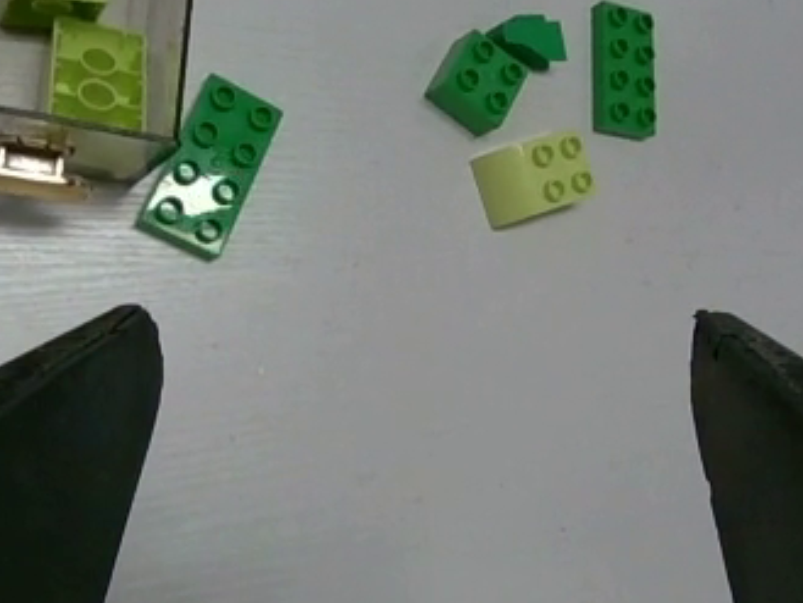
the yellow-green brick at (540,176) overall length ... 5 centimetres
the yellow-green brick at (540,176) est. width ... 3 centimetres
